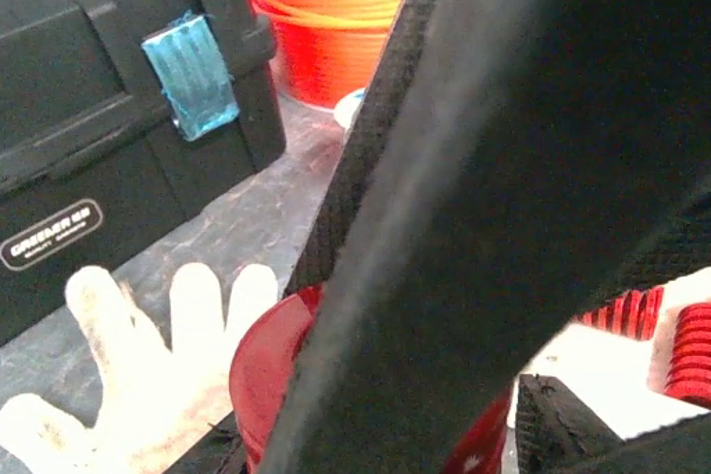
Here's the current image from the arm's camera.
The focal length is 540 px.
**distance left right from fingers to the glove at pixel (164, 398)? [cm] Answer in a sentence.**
In the left-right direction, the glove at pixel (164, 398) is displaced from the claw by 13.8 cm left.

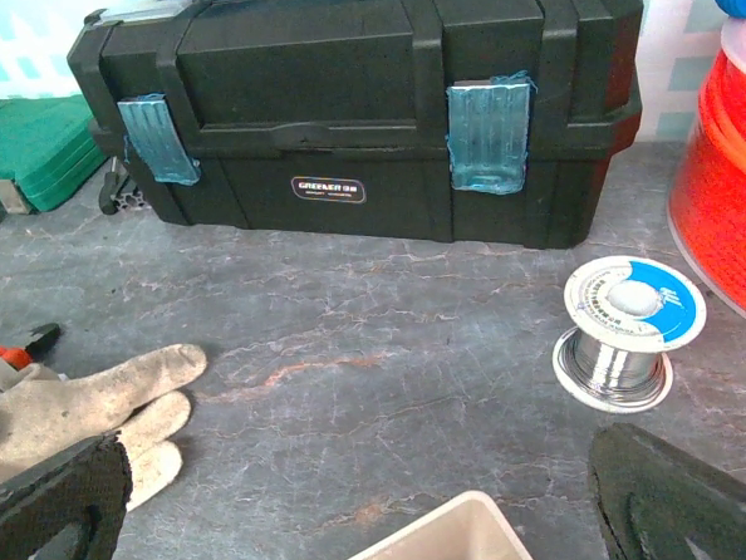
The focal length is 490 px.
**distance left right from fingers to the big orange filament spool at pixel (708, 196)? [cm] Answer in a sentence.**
In the left-right direction, the big orange filament spool at pixel (708, 196) is displaced from the claw by 22.4 cm right.

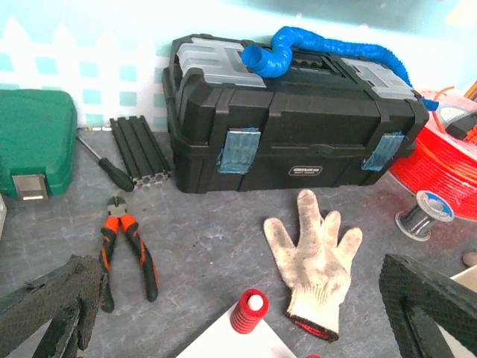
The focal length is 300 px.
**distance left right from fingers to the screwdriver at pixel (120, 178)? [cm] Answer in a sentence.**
In the left-right direction, the screwdriver at pixel (120, 178) is displaced from the claw by 19.8 cm left.

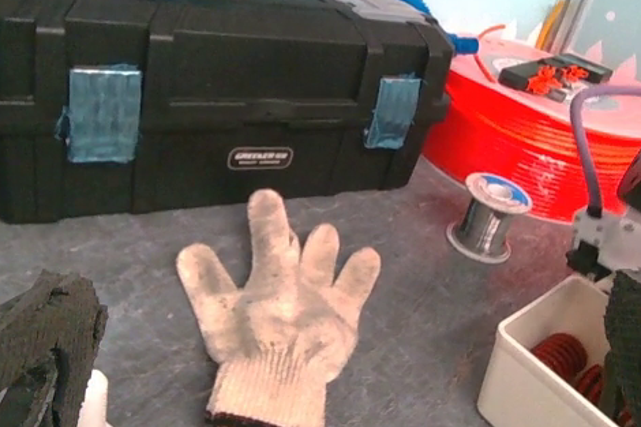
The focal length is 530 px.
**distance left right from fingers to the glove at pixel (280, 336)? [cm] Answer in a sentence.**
In the left-right direction, the glove at pixel (280, 336) is displaced from the claw by 5.1 cm left.

